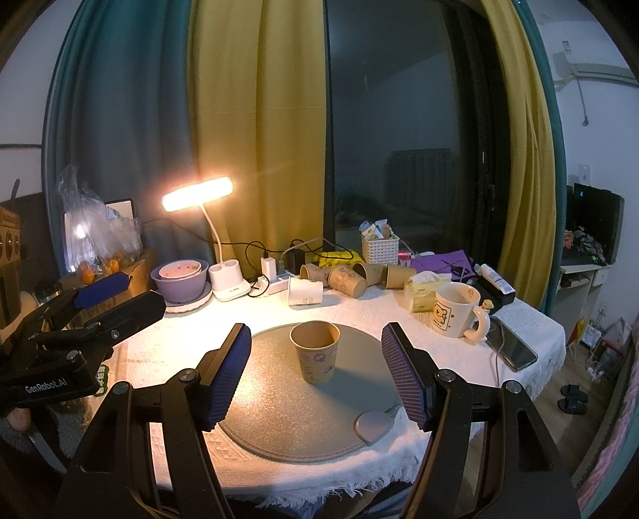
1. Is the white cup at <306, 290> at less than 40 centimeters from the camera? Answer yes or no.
No.
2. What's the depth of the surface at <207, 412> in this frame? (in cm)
6.3 centimeters.
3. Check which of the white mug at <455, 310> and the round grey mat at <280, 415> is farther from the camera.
The white mug.
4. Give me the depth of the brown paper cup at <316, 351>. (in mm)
321 millimeters.
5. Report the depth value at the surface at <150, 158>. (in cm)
54.3 centimeters.
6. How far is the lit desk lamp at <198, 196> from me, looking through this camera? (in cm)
46.3 centimeters.
